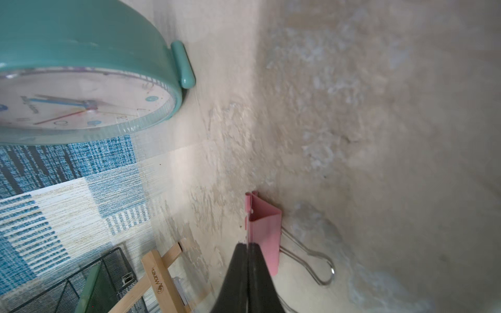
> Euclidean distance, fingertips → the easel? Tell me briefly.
Estimated at 26.7 centimetres.
